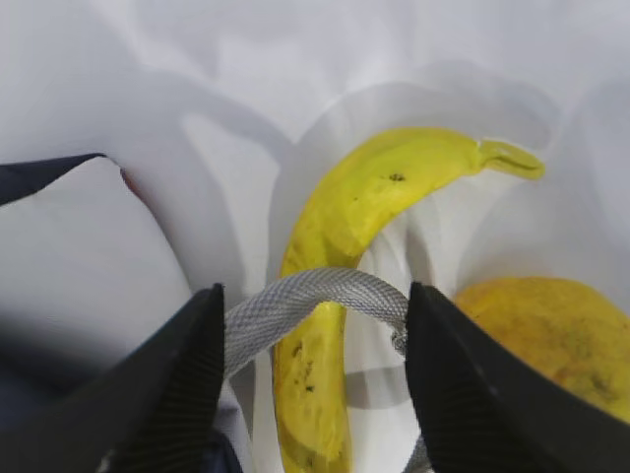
range to the banana located at (340, 227) from gripper tips:
6 cm
required lateral move for the pear located at (551, 336):
right
Vertical direction from the tool axis to the pear located at (551, 336) in wrist view:
down
remaining end effector advance to the pear located at (551, 336):
3 cm
